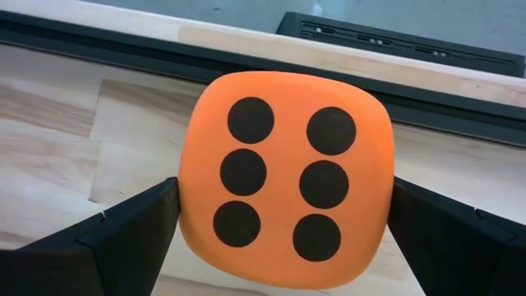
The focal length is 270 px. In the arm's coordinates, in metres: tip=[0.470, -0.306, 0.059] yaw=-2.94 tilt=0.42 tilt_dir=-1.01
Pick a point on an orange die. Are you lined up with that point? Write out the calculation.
Orange die: pixel (285, 173)
Spot straight below the gripper: (286, 193)
Offset right in the picture ≈ 0.000 m
Offset up in the picture ≈ 0.009 m
Picture right, in the arm's axes = (cos(yaw), sin(yaw)) = (cos(-2.94), sin(-2.94)) = (-0.980, -0.200)
Picture up, in the arm's axes = (-sin(yaw), cos(yaw)) = (0.200, -0.980)
Move = offset right × picture right + offset up × picture up = 0.000 × (-0.980, -0.200) + 0.009 × (0.200, -0.980) = (0.002, -0.009) m
Goal = tip + move = (0.470, -0.306) + (0.002, -0.009) = (0.472, -0.315) m
Length of the move = √(0.002² + (-0.009)²) = 0.009 m
Lined up (within 0.02 m)? 0.009 < 0.02, so yes
